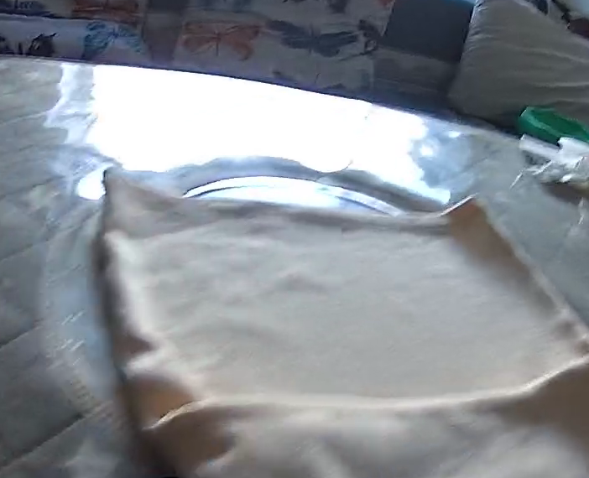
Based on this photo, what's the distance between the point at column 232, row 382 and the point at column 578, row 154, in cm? 58.8
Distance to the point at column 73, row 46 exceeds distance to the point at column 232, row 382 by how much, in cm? 135.1
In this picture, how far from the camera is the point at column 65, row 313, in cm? 28.6
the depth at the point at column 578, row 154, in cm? 69.6
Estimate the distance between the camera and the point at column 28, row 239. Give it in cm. 33.0
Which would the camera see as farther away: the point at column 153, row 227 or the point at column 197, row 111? point at column 197, row 111
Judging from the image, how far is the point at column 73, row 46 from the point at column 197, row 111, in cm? 127.0
